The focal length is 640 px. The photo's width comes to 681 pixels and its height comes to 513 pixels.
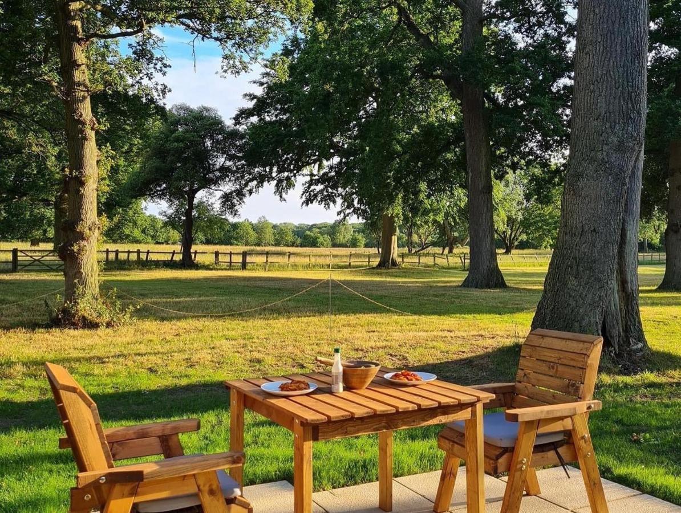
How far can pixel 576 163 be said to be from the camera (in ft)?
25.2

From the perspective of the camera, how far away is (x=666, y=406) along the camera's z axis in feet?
21.4

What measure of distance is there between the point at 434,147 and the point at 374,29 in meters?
5.16

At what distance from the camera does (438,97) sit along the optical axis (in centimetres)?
2331

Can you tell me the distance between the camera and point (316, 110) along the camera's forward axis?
20.2m

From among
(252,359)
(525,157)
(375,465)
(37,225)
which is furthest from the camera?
(37,225)

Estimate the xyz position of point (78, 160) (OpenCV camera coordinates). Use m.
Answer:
(-5.01, -1.84, 12.27)

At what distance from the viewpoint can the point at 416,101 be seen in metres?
21.8

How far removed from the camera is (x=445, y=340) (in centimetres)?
1069

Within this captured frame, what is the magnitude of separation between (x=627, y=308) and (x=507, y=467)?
5777mm

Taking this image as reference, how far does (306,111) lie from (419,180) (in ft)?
18.8

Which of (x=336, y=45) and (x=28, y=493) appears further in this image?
(x=336, y=45)

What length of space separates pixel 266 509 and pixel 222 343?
6.56 m

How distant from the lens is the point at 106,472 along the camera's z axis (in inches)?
96.1

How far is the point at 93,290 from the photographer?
12.3m

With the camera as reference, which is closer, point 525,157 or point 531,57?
point 531,57

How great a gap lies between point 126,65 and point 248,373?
904 cm

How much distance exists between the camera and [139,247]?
44.5 meters

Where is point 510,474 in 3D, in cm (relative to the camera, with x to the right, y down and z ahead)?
(89, 114, 336)

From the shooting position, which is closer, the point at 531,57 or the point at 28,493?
the point at 28,493

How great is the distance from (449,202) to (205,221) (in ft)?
46.1

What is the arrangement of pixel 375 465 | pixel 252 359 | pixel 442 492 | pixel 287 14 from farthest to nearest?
pixel 287 14 > pixel 252 359 > pixel 375 465 > pixel 442 492

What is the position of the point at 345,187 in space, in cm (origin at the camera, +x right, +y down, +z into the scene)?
(25, -324, 3000)
